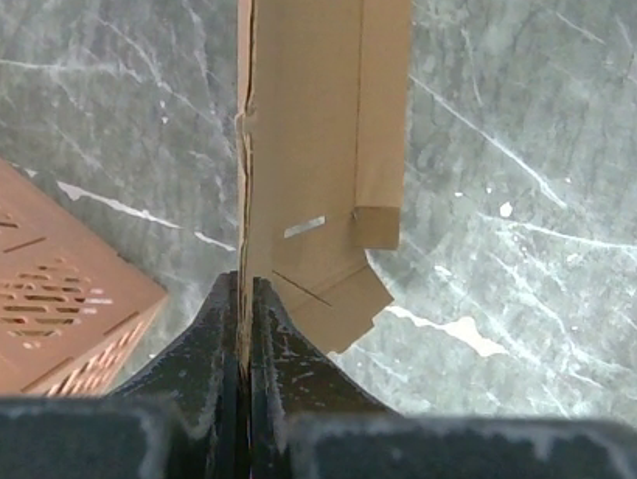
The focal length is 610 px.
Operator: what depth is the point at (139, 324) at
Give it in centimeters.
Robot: 40.2 cm
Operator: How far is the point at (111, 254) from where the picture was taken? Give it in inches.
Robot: 16.7 in
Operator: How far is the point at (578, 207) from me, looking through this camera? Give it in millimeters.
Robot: 370 mm
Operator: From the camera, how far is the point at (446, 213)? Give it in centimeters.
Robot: 38.4 cm
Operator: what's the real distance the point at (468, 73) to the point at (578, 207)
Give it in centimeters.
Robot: 10.1 cm
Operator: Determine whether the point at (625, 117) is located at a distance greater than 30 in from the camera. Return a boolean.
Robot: false
